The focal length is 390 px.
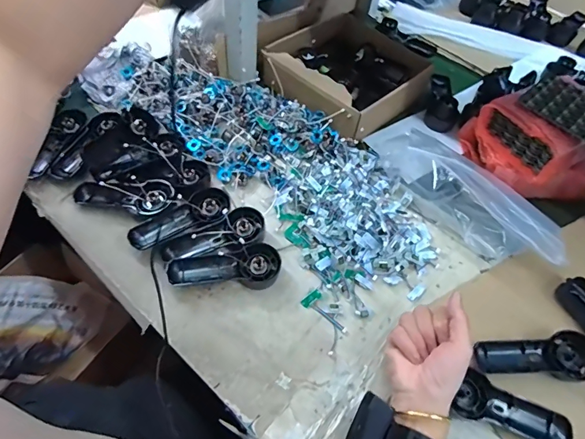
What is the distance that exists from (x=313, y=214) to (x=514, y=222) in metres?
0.28

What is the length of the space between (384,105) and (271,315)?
42.5 centimetres

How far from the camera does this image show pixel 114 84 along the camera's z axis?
721 mm

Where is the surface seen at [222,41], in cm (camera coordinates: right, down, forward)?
(-12.9, -32.8, 72.2)

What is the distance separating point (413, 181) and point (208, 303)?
396 mm

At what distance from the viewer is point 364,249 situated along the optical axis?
0.57m

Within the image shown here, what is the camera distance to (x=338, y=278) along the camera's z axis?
55.5 centimetres

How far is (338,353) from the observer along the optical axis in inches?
20.04

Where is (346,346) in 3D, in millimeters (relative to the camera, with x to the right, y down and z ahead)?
(71, 167, 515)

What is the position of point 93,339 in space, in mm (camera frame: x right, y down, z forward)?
(-487, 295, 960)

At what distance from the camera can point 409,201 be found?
2.124 ft

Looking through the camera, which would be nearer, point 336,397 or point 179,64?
point 336,397

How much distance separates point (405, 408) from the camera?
0.42 meters

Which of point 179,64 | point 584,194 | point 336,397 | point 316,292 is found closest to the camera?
point 336,397

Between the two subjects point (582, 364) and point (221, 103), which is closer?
point (582, 364)

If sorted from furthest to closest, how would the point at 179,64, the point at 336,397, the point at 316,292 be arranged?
the point at 179,64, the point at 316,292, the point at 336,397

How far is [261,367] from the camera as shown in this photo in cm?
49.3

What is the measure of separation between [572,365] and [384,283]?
9.95 inches

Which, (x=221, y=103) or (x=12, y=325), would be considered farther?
(x=12, y=325)

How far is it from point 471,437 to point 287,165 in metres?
0.46

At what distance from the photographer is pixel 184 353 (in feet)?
1.61

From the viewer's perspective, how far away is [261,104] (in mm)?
725

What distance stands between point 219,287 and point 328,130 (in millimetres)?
336
